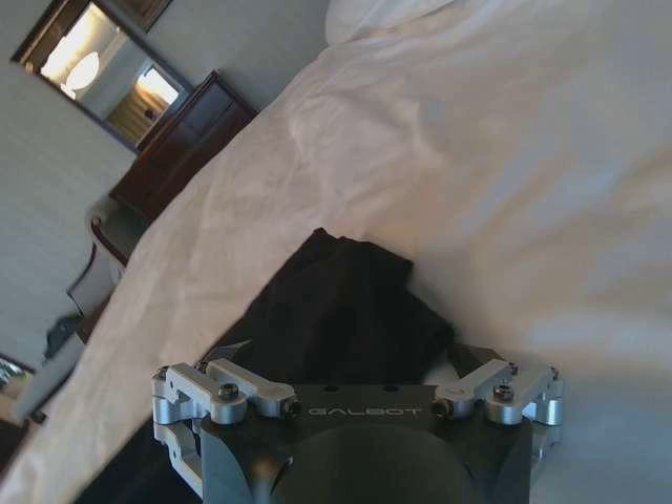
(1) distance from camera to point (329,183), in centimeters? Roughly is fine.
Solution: 47 centimeters
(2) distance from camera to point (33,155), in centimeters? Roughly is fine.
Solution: 308 centimeters
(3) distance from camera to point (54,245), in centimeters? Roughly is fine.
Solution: 337 centimeters
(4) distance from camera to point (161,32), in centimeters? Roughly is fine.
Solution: 290 centimeters
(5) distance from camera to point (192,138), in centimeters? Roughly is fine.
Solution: 282 centimeters
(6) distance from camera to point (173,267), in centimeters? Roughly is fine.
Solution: 75 centimeters
